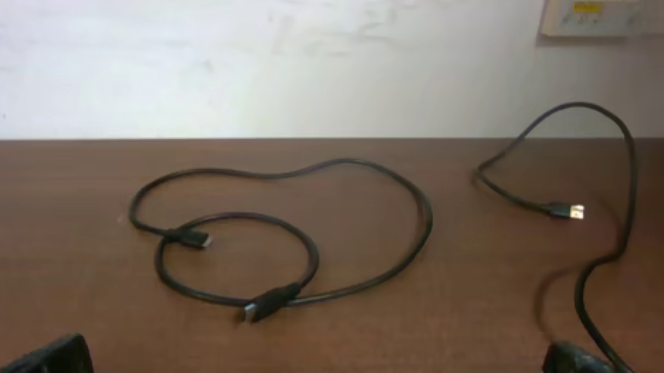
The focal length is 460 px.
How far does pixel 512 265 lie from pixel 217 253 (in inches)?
10.07

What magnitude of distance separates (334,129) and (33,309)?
40.5 cm

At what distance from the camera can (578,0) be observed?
0.558 meters

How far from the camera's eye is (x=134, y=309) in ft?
1.098

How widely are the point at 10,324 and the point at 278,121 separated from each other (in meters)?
0.382

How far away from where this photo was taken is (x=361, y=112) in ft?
2.019

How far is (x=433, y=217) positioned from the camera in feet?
1.514

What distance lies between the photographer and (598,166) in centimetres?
58.2

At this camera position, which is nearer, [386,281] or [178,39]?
[386,281]

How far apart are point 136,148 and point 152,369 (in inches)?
14.40

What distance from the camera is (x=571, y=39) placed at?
0.588 m

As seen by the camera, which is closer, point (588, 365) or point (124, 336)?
point (588, 365)

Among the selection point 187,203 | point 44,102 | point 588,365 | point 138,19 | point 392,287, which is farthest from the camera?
point 44,102

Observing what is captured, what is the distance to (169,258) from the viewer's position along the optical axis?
0.389 m

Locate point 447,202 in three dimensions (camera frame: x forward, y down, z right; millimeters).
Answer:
(491, 17, 122)

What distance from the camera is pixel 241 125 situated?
2.006 feet

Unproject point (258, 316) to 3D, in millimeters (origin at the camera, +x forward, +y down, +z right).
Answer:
(329, 94, -53)

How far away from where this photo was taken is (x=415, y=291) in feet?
1.200

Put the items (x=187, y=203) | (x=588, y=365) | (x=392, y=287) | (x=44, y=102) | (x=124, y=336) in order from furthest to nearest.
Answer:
(x=44, y=102) → (x=187, y=203) → (x=392, y=287) → (x=124, y=336) → (x=588, y=365)

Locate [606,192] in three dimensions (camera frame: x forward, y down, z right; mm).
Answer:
(523, 7, 308)

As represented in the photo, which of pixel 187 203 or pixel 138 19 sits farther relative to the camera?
pixel 138 19

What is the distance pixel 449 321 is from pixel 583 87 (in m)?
0.442

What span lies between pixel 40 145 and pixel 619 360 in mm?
658
